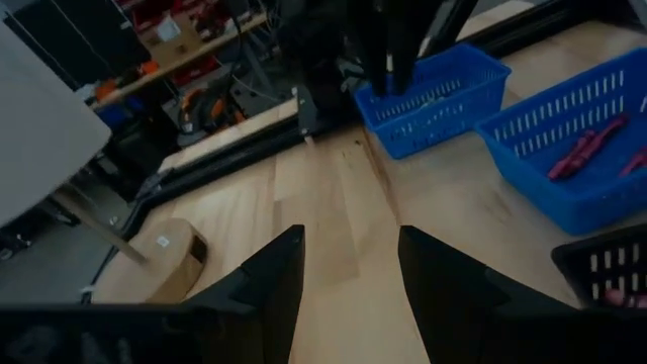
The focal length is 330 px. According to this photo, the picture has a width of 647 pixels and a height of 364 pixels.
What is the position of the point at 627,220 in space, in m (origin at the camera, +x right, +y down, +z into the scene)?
(0.209, 0.025, 0.225)

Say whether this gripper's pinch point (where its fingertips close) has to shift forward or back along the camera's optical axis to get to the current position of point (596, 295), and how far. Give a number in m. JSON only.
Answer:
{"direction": "forward", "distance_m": 0.082}

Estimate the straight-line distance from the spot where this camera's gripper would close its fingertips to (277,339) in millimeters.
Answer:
48

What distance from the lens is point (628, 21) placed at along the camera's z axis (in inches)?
15.33

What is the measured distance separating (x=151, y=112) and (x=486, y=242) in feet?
9.411

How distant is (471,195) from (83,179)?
4449 mm

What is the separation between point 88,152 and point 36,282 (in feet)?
9.416

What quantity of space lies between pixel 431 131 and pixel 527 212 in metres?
0.134

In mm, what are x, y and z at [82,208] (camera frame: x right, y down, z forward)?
(-250, 24, 332)

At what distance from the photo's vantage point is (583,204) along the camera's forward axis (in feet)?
0.650

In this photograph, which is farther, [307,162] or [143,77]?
[143,77]

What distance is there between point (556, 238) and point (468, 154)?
127mm

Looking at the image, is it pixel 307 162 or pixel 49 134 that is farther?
pixel 307 162

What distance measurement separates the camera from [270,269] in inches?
2.86

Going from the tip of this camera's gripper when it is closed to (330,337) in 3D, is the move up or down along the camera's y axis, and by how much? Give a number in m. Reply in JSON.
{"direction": "down", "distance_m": 0.101}

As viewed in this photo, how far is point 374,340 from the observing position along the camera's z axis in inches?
9.49

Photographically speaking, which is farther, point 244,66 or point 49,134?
point 244,66

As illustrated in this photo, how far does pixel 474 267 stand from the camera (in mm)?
74

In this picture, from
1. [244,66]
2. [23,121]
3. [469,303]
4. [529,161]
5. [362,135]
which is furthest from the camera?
[244,66]

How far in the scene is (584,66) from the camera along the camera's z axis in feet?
1.219

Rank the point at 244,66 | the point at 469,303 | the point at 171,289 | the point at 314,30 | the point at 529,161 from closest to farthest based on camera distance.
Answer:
the point at 469,303, the point at 529,161, the point at 171,289, the point at 314,30, the point at 244,66

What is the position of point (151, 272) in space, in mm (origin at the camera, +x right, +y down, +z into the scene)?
(-196, 98, 365)

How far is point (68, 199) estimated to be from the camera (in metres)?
0.320

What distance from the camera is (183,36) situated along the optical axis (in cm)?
223.0

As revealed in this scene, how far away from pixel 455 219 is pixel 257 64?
2.836m

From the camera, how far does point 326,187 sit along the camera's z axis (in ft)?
1.315

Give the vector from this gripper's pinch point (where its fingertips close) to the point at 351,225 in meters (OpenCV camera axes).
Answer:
(0.016, 0.023, 0.228)
